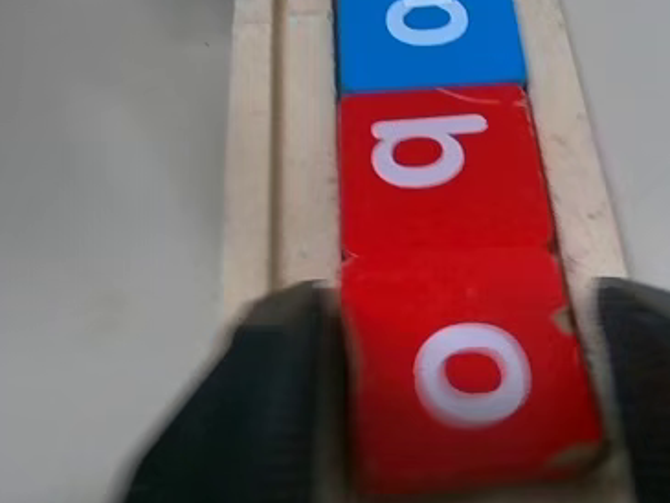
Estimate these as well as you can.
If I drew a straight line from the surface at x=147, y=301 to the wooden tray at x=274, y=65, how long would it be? Roughly 48 millimetres in a straight line.
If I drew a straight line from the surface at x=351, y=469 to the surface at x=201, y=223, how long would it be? Roughly 48 millimetres in a straight line.
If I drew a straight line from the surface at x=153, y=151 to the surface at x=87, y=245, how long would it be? Roughly 20 millimetres in a straight line.
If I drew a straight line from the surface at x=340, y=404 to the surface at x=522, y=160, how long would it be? Roughly 45 millimetres in a straight line.
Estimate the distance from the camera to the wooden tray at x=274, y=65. The wooden tray at x=274, y=65 sits about 131 millimetres away.
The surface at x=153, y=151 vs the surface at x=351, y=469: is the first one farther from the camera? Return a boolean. True
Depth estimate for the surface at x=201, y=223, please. Depth: 122 millimetres.
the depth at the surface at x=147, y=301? Roughly 116 millimetres from the viewpoint.
